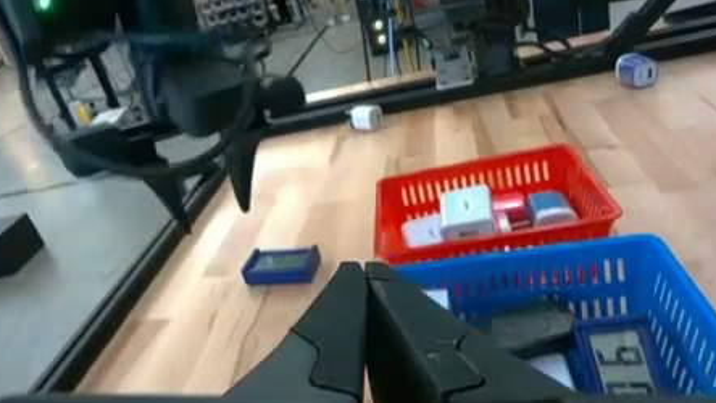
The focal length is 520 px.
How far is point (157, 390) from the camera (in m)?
0.373
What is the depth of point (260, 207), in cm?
58.5
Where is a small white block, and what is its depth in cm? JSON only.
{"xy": [466, 213], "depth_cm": 36.0}
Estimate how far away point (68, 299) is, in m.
2.215
